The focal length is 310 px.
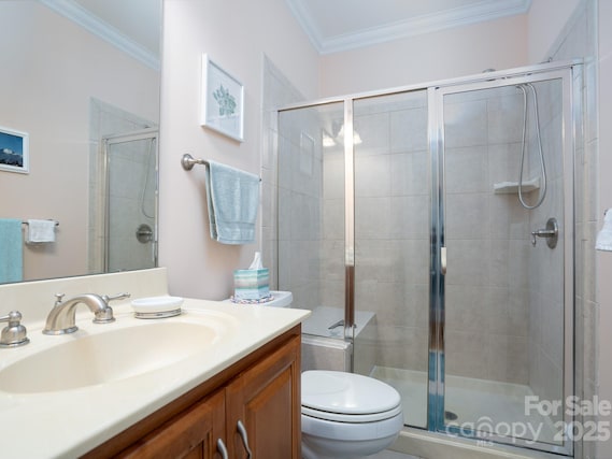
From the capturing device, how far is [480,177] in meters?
1.96

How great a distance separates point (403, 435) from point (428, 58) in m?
2.59

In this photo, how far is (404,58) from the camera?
101 inches

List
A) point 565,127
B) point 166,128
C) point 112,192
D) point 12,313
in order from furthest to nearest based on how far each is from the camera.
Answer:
1. point 565,127
2. point 166,128
3. point 112,192
4. point 12,313

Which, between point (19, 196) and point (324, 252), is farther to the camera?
point (324, 252)

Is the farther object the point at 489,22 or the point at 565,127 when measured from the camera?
the point at 489,22

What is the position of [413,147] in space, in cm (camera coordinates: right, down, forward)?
(66, -51, 198)

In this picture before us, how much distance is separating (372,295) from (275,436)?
1363 mm

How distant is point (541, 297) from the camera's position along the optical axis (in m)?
1.78

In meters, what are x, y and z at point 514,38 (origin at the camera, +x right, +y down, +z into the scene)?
(1.50, -1.39, 2.35)

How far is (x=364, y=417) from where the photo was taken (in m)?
1.14

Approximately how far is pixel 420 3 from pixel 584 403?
2552mm

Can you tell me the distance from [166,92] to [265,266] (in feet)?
3.51

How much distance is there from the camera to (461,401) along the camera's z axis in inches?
72.6

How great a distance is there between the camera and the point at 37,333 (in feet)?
2.31

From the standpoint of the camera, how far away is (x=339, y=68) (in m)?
2.75

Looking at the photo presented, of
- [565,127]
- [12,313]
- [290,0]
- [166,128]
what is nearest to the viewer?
[12,313]

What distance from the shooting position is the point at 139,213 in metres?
1.08

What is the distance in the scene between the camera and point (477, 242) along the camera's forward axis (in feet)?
6.31

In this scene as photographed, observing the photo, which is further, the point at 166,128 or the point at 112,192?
the point at 166,128

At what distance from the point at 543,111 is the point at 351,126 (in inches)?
39.7

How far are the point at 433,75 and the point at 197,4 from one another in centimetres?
189

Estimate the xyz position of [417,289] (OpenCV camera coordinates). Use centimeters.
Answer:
(68, 37, 196)
